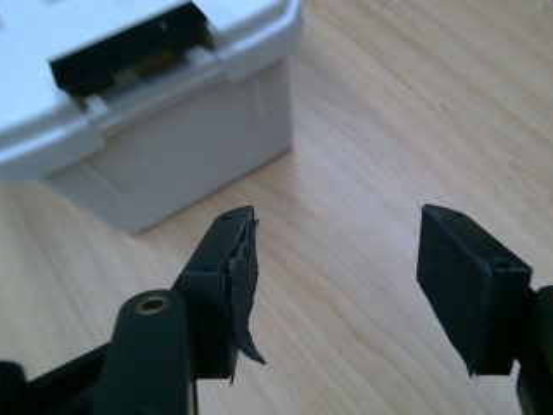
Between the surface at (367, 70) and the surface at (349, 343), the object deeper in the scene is the surface at (367, 70).
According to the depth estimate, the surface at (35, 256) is 12.0 inches from the camera.
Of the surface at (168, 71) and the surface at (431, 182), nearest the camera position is the surface at (168, 71).
